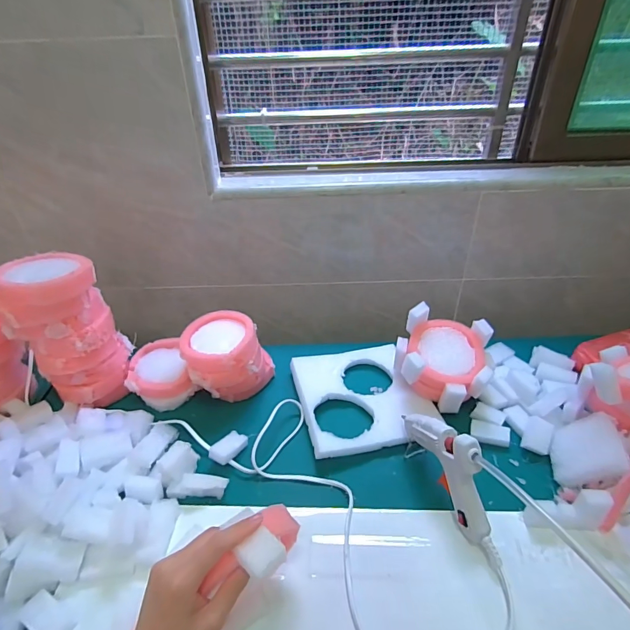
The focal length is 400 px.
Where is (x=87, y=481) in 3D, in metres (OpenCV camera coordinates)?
(-0.253, 0.185, 0.446)

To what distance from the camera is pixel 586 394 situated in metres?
0.527

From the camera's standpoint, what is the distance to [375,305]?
79.2 centimetres

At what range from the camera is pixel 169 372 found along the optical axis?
0.580 m

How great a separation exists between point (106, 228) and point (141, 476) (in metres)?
0.456

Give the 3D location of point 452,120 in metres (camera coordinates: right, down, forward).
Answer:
(0.255, -0.361, 0.744)

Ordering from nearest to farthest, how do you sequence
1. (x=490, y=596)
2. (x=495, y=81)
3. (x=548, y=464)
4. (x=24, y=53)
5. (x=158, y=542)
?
(x=490, y=596) → (x=158, y=542) → (x=548, y=464) → (x=24, y=53) → (x=495, y=81)

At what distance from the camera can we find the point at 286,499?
46.8 cm

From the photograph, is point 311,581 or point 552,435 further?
point 552,435

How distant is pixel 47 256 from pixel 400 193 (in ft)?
1.729

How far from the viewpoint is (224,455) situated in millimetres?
499

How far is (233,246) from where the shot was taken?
0.732 metres

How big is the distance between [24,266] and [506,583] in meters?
0.625

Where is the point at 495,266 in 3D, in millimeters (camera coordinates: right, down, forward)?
(344, -92, 761)

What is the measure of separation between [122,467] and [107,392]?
0.144 meters

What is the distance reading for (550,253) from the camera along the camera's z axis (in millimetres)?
749

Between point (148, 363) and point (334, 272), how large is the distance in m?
0.368

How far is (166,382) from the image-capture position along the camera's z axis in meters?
0.574

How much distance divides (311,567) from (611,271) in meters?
0.751

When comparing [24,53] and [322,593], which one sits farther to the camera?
[24,53]

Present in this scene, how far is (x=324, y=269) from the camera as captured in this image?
76.8 centimetres

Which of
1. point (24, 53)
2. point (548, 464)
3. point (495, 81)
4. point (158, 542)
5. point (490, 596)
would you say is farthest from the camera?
point (495, 81)

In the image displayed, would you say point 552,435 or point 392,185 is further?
point 392,185
